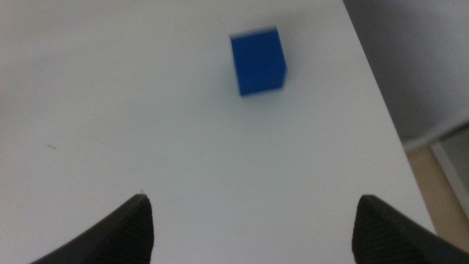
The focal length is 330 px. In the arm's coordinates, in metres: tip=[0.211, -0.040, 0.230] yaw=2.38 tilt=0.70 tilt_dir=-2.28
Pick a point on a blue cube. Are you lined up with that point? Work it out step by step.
Blue cube: pixel (258, 52)
Going straight down, the gripper lands at: (250, 243)
Gap right in the picture ≈ 0.011 m
Gap up in the picture ≈ 0.179 m
Picture right, in the arm's axes = (cos(yaw), sin(yaw)) = (cos(2.38), sin(2.38)) = (-0.724, 0.690)
Picture up, in the arm's axes = (-sin(yaw), cos(yaw)) = (-0.690, -0.724)
Move = gap right × picture right + gap up × picture up = 0.011 × (-0.724, 0.690) + 0.179 × (-0.690, -0.724) = (-0.131, -0.122) m
Goal = tip + move = (0.211, -0.040) + (-0.131, -0.122) = (0.080, -0.162) m
Distance to move = √((-0.131)² + (-0.122)²) = 0.179 m
Lined up (within 0.02 m)? 0.179 ≥ 0.02, so no
